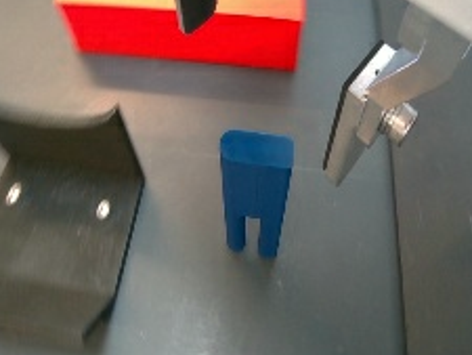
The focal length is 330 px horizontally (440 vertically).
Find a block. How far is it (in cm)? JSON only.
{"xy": [256, 169], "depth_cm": 17.2}
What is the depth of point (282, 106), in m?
0.312
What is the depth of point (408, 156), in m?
0.267
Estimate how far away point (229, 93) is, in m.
0.319
